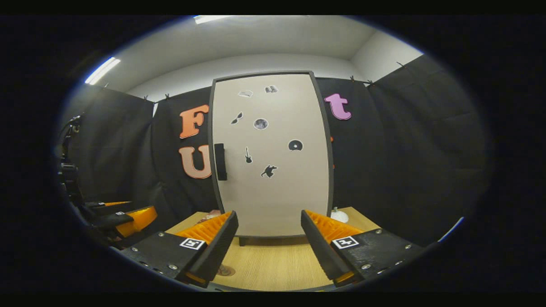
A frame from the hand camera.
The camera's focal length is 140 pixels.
How far back from the lens is the spot at pixel (258, 228) (meters)? Just the number.
0.391

In this picture, how far from the camera is the spot at pixel (211, 113) (meters)? Just the number.
0.397

Tell me the distance from the camera to the spot at pixel (234, 152). Give it in meters. Just the number.
0.391

Quick one: depth of the spot at pixel (241, 166) (meters)? Just the number.
0.390

Is it more than 0.4 m from the camera to the spot at pixel (343, 201)? Write 1 for yes and 0 for no.
1

nearer the camera? the spot at pixel (258, 115) or the spot at pixel (166, 125)
spot at pixel (258, 115)

